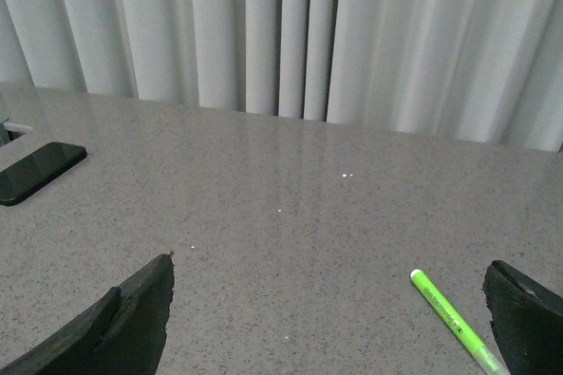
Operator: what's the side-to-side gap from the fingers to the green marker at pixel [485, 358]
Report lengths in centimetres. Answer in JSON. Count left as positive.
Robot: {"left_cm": -15.9}
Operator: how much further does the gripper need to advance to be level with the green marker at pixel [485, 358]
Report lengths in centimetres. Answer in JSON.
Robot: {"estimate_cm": 12.7}
